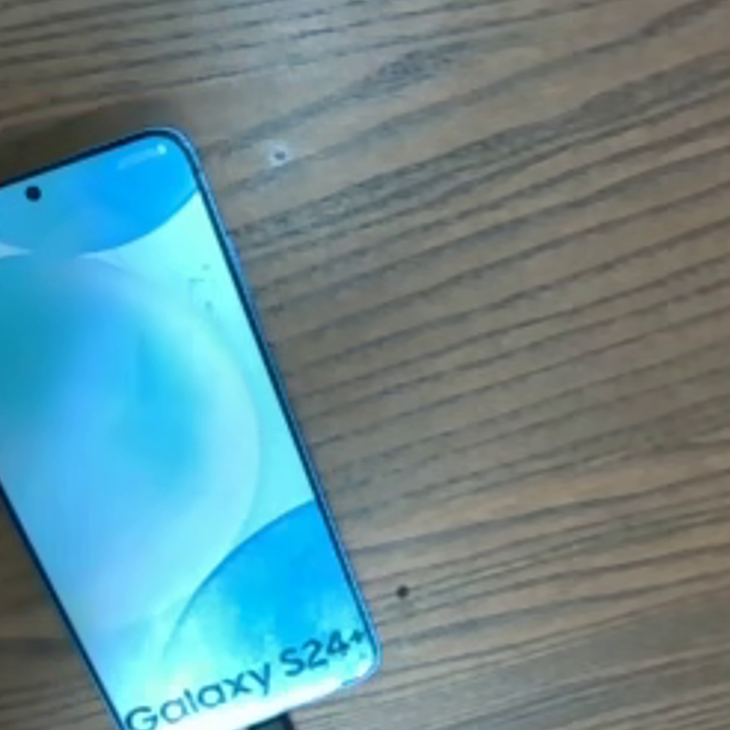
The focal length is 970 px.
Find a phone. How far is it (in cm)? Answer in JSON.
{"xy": [69, 283], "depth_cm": 22.6}
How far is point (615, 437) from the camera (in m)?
0.280
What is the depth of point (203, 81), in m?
0.229
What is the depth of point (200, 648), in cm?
26.2
